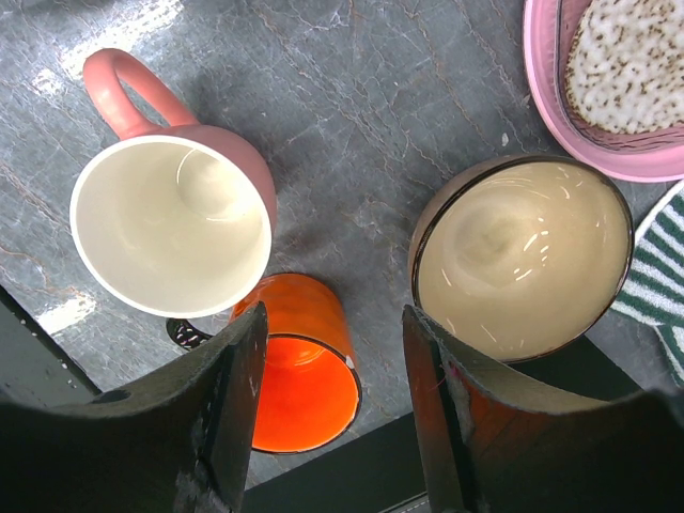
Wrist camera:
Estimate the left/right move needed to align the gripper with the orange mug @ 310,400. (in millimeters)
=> left 18 millimeters
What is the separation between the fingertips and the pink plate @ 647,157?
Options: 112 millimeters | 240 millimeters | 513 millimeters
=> 240 millimeters
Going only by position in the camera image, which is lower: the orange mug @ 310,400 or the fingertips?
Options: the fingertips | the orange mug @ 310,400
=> the orange mug @ 310,400
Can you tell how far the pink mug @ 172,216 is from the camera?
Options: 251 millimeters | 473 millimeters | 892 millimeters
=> 251 millimeters
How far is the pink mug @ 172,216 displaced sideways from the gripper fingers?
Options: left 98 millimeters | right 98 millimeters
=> left 98 millimeters
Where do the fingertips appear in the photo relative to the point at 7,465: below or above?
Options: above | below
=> above
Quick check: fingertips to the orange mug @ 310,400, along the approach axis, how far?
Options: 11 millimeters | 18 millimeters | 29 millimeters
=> 29 millimeters
